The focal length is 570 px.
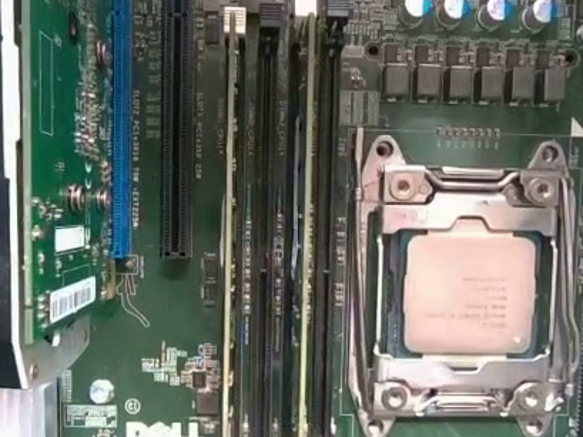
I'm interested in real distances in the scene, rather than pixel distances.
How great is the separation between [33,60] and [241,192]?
0.081 m

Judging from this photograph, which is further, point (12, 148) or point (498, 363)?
point (498, 363)

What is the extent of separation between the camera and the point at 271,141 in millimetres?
186

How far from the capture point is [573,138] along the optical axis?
19.4cm

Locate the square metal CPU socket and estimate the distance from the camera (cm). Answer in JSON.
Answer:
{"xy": [469, 286], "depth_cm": 18.5}

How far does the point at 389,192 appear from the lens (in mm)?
185

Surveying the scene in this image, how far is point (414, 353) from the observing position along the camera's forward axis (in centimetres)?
18.6

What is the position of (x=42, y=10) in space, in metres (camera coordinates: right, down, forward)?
(-0.053, -0.044, 0.121)

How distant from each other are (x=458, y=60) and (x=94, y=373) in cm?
16.0

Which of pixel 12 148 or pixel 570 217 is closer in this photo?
pixel 12 148

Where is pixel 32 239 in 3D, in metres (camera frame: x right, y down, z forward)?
(-0.054, 0.004, 0.116)

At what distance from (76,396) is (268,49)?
13.1cm

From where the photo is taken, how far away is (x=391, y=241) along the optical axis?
18.6cm

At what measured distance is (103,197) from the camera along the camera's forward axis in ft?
0.528

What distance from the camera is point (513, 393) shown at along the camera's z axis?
18.8cm

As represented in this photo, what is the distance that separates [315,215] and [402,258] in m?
0.032

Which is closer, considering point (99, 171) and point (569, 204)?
point (99, 171)

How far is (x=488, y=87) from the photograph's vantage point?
0.186 m
